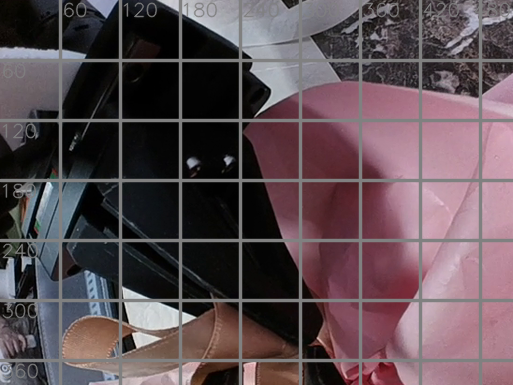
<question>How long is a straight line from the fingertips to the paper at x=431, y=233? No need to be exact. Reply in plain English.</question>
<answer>Roughly 6 centimetres.</answer>
